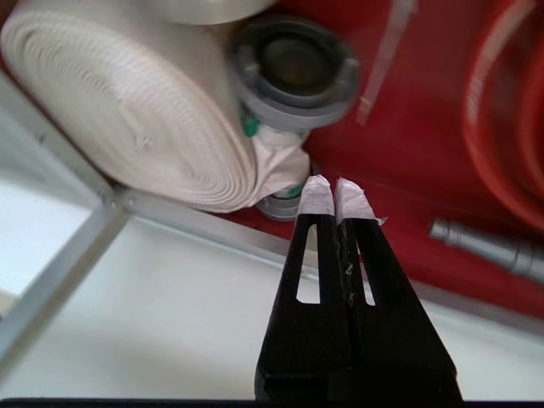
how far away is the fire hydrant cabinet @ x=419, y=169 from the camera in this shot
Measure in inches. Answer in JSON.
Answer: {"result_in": 17.9}
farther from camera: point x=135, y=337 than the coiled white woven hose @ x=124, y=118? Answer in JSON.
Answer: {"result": true}
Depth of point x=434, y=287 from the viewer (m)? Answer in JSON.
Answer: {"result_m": 0.495}
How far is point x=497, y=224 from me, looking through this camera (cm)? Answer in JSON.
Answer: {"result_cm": 48.5}
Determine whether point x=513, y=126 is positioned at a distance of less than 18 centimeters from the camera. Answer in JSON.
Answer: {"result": false}
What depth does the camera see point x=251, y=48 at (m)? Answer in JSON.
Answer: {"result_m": 0.317}
